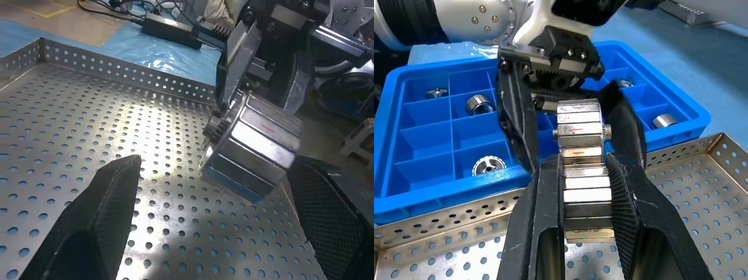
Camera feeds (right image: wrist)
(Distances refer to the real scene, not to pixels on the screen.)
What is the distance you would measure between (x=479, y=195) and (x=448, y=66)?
0.718 feet

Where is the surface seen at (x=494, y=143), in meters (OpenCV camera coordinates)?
(-0.069, 0.003, 0.253)

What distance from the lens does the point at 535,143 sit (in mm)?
119

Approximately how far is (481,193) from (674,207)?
6.84 inches

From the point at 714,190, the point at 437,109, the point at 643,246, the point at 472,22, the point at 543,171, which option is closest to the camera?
the point at 643,246

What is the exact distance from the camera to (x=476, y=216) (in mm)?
219

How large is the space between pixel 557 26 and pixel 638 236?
0.454ft

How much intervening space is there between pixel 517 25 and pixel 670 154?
21.7 centimetres

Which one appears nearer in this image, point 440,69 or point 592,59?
point 592,59

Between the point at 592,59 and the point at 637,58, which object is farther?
the point at 637,58

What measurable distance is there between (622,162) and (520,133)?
0.056m

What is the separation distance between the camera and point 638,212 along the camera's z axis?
0.062 metres

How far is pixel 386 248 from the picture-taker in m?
0.206

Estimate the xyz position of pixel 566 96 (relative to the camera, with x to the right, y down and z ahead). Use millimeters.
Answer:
(6, -33, 171)

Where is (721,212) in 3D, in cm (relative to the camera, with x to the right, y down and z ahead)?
(17.1, 7.5, 24.0)

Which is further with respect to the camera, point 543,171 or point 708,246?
point 708,246

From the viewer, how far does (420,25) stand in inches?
7.24

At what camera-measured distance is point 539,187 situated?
73 mm

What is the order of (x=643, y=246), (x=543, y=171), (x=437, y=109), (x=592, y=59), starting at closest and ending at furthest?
(x=643, y=246) < (x=543, y=171) < (x=592, y=59) < (x=437, y=109)

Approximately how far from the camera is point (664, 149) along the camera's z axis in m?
0.260

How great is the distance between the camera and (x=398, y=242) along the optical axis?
206 mm

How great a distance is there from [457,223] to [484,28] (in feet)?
0.577

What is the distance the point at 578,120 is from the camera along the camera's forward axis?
0.325 ft
